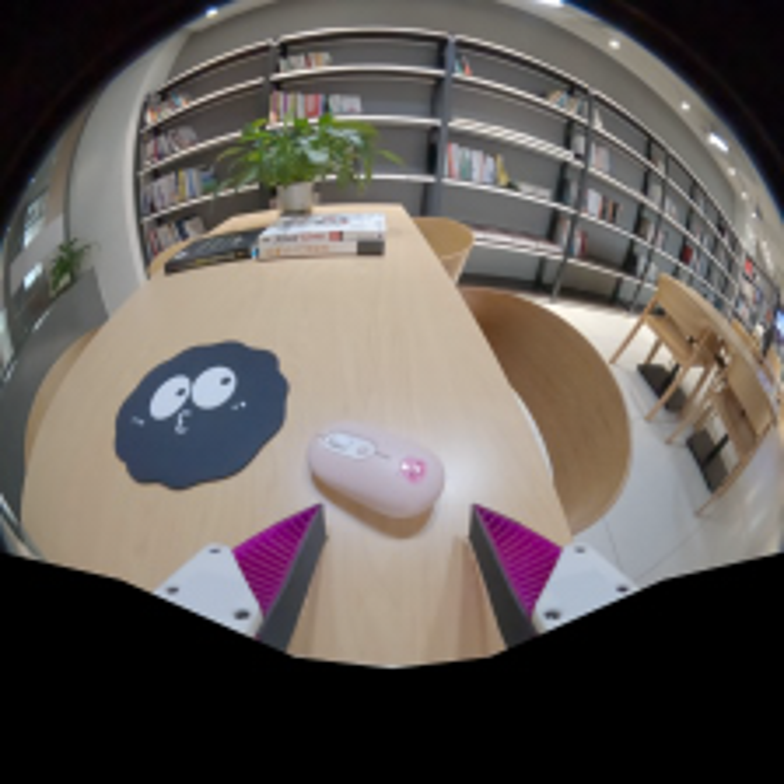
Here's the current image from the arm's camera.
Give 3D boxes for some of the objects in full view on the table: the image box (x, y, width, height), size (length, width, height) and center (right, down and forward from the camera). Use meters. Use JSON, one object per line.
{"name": "pink computer mouse", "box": [308, 420, 136, 98], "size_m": [0.096, 0.053, 0.037], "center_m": [-0.012, 0.057, 0.213]}

